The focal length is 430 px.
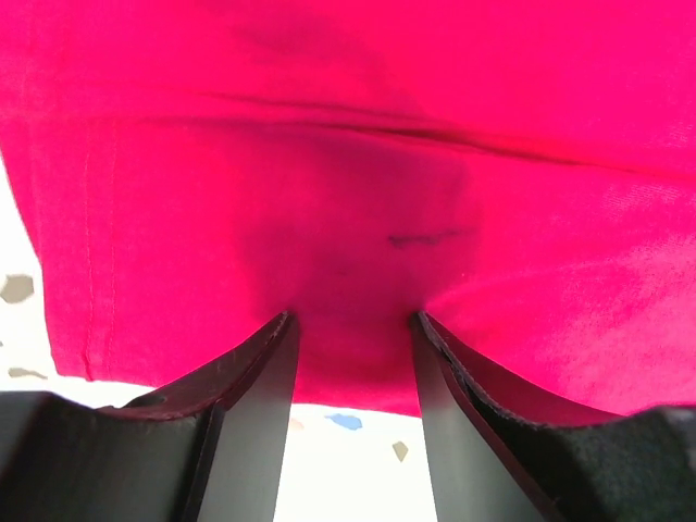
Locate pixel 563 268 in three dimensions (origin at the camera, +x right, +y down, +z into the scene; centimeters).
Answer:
(6.3, 0.0, 13.0)

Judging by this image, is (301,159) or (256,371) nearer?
(256,371)

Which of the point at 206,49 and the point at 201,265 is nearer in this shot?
the point at 206,49

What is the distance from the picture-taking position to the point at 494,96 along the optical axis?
0.111m

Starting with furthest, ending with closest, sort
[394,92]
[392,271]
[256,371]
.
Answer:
1. [392,271]
2. [394,92]
3. [256,371]

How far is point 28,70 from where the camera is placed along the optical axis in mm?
111

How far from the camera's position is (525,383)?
0.276 feet

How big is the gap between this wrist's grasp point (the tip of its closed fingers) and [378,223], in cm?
3.9

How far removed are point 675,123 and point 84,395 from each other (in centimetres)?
23.3

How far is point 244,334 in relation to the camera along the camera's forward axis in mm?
147

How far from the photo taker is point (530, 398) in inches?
2.89

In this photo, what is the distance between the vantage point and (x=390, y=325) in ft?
0.471

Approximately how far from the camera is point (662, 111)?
110mm

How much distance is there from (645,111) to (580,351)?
0.252 ft

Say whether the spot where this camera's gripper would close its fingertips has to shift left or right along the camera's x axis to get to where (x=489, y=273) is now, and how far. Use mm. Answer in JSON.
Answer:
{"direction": "right", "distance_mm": 42}

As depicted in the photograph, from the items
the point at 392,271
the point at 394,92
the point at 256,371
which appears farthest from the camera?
the point at 392,271

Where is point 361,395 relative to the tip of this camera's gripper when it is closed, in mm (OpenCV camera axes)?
(3, 29, 8)

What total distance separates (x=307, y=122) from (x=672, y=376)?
152mm

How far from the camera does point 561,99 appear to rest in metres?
0.111

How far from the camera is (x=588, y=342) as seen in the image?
142 mm

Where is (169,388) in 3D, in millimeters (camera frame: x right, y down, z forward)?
(-36, 23, 81)

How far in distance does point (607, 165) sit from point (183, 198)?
12.2 centimetres

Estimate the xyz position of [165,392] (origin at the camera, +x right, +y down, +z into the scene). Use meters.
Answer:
(-0.035, 0.023, 0.078)

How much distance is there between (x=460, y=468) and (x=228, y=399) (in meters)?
0.044

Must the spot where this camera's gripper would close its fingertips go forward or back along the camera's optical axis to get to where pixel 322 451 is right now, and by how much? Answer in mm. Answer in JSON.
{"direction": "forward", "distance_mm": 44}
